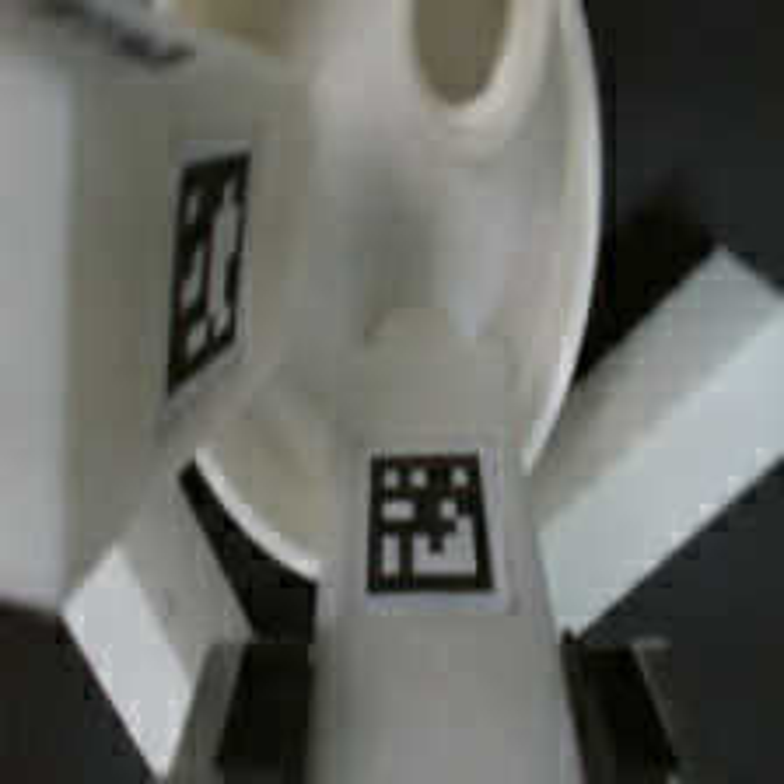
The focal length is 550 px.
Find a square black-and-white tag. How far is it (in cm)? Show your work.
Pixel: (432, 540)
Edge pixels: (359, 536), (502, 523)
Span in pixels = sqrt((502 - 359)^2 + (536 - 523)^2) = 144 px
True span ≈ 2.1 cm
Depth = focal length * true span / span in pixels = 550 * 2.1 / 144 = 8.0 cm
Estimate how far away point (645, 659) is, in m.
0.073
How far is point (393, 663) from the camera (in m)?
0.071
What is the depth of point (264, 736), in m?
0.066
